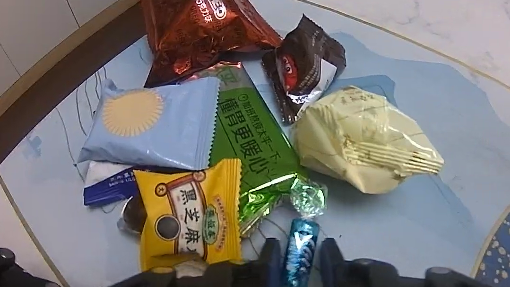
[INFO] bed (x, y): Not in view.
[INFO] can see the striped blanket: No.
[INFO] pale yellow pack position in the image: (x=365, y=140)
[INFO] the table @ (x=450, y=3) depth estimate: 30.0 cm.
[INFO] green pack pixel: (x=251, y=131)
